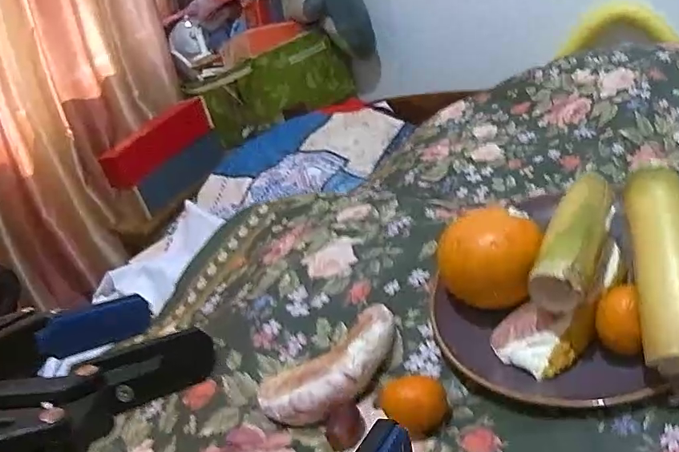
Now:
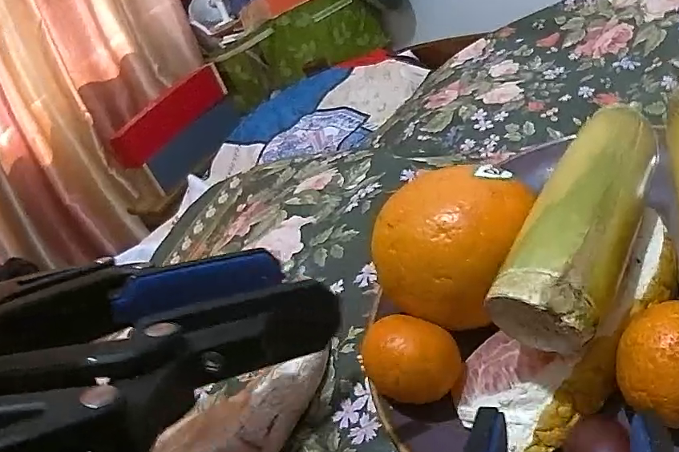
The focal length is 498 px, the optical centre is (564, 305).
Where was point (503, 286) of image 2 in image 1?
[540, 270]
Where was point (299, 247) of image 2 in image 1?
[354, 259]
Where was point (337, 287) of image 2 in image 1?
[392, 285]
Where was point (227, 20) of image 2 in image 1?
[206, 53]
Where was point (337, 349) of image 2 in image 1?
[401, 324]
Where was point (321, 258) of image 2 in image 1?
[375, 267]
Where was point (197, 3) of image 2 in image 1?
[178, 33]
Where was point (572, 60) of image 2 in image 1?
[541, 127]
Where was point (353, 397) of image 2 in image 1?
[419, 352]
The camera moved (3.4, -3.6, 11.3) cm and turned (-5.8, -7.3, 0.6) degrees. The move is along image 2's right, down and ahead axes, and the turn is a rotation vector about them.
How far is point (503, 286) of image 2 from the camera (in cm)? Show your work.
Match in image 1: (540, 270)
Lens distortion: small
Without the rotation = (540, 270) rotated by (5.8, 7.3, -0.6) degrees = (603, 219)
Disparity in x = 603 − 503 = 100 px
Pixels from centre = 603 − 564 = 39 px
Depth = (focal length × move right − pixels from centre × move ahead) ÷ disparity = (498 × 3.4 − 39 × 11.3) ÷ 100 = (1693.2 − 440.7) ÷ 100 = 1252.5 ÷ 100 = 12.5 cm
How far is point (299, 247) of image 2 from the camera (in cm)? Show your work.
Match in image 1: (354, 259)
Lens distortion: too large to triangulate
Depth by eye ≈ 24.7 cm
